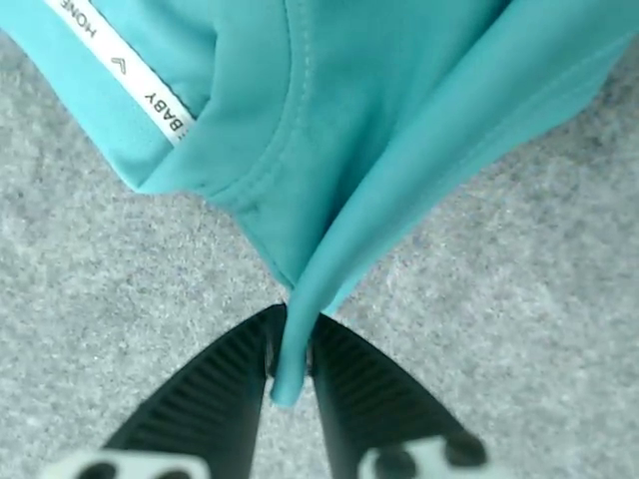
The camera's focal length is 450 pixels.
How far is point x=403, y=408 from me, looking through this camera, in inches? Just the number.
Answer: 3.6
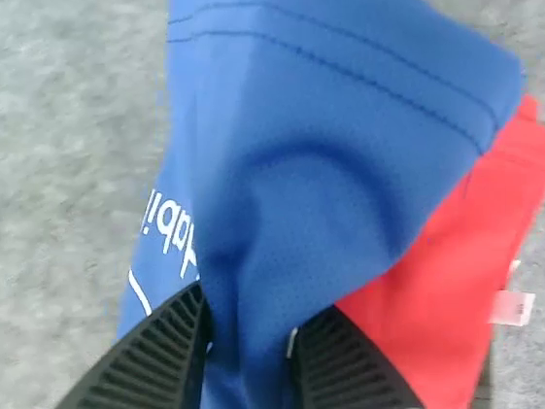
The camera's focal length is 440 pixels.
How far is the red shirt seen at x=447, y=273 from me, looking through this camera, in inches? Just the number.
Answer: 8.0
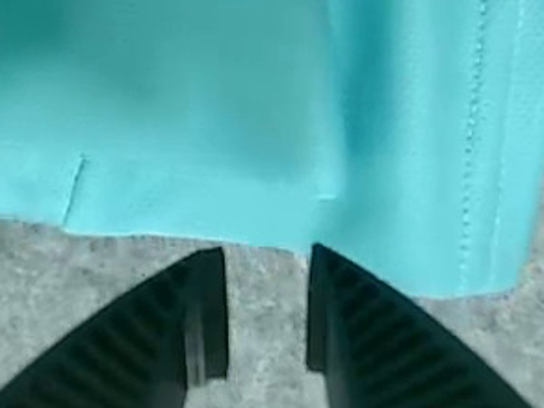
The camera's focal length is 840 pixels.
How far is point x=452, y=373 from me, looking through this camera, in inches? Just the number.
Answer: 4.1
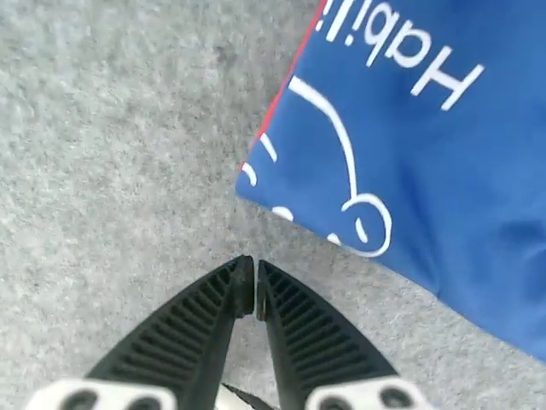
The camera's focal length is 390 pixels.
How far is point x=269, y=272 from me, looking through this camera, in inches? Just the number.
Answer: 5.0
